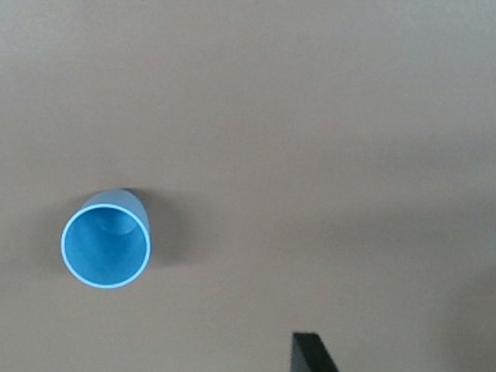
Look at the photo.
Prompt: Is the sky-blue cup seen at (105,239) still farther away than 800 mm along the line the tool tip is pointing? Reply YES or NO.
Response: NO.

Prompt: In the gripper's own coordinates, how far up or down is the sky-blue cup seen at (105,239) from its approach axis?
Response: Down: 0.077 m.

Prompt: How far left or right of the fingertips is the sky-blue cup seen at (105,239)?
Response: Left: 0.057 m.

